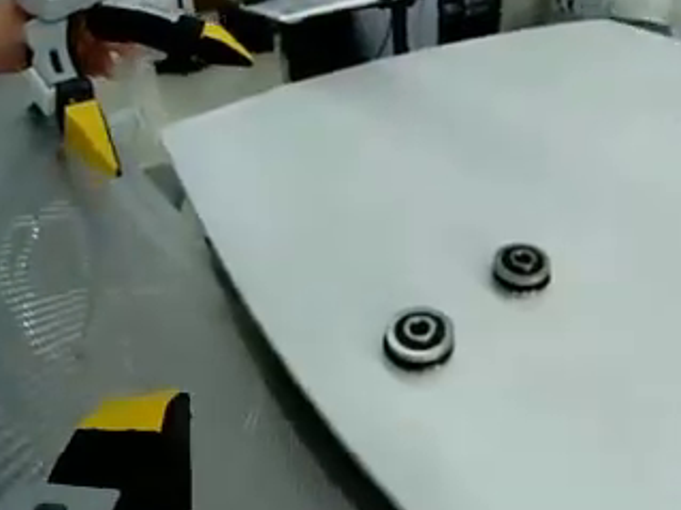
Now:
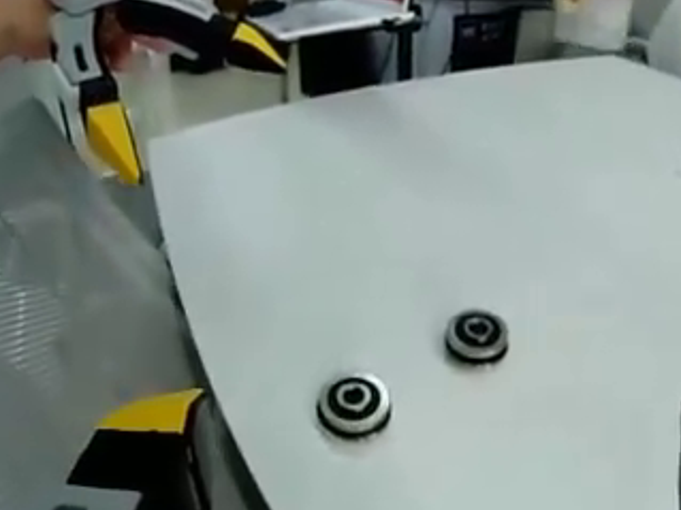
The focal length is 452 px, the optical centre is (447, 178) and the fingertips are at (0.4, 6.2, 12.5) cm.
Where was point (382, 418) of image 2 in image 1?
[447, 347]
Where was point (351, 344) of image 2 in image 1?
[402, 284]
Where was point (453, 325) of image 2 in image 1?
[499, 257]
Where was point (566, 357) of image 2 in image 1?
[603, 284]
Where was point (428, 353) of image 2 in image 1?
[476, 285]
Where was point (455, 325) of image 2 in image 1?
[501, 257]
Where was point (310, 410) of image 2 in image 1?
[376, 346]
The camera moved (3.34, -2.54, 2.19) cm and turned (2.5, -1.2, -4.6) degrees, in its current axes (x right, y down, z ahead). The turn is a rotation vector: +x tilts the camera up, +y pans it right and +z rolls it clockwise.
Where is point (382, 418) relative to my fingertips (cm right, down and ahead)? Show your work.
Same point in image 1: (447, 347)
Lens distortion: too large to triangulate
Depth by eye ≈ 22.8 cm
Right of the camera ≈ -3.6 cm
Down from the camera ≈ 13.5 cm
From the fingertips = (right, down, depth) − fingertips = (-3.6, 13.5, 22.8) − (0.4, 6.2, 12.5) = (-4.0, 7.3, 10.3) cm
Would closing now pinch that exact spot? no
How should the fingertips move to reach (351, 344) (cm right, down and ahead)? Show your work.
Same point in image 1: (402, 284)
Lens distortion: too large to triangulate
Depth by eye ≈ 29.2 cm
Right of the camera ≈ -6.6 cm
Down from the camera ≈ 11.5 cm
From the fingertips = (right, down, depth) − fingertips = (-6.6, 11.5, 29.2) − (0.4, 6.2, 12.5) = (-7.0, 5.3, 16.7) cm
Would closing now pinch that exact spot? no
